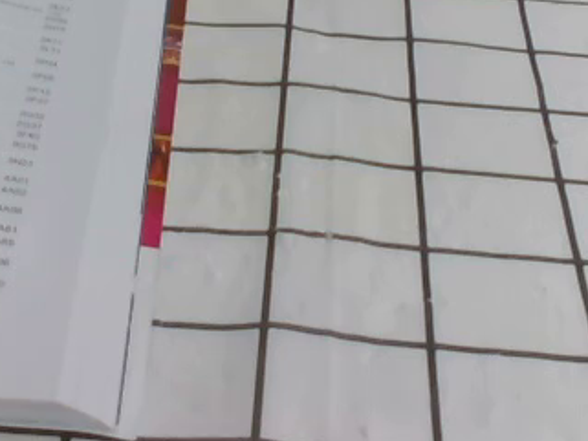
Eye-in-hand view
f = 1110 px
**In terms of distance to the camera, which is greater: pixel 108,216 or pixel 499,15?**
pixel 499,15

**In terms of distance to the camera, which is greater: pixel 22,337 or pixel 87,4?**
pixel 87,4

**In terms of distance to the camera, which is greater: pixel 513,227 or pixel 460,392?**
pixel 513,227

